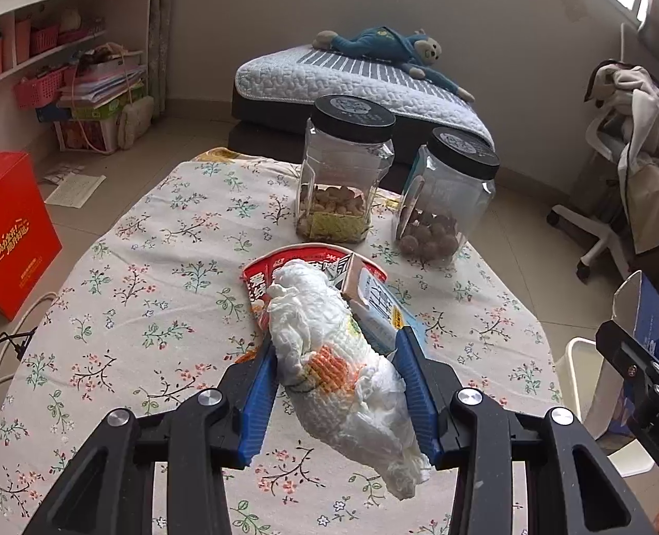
the desk at <139, 279>/pixel <271, 466> closer to camera: Pixel <271, 466>.
closest between the crumpled tissue wad at <341, 361> and pixel <466, 288>: The crumpled tissue wad at <341, 361>.
est. distance the desk at <139, 279> to the crumpled tissue wad at <341, 361>: 307 mm.
camera range gap pixel <533, 273> over pixel <152, 294>: 572 mm.
pixel <442, 221>/pixel <369, 360> closer to camera: Pixel <369, 360>.
pixel <140, 253> distance from lens: 336 mm.
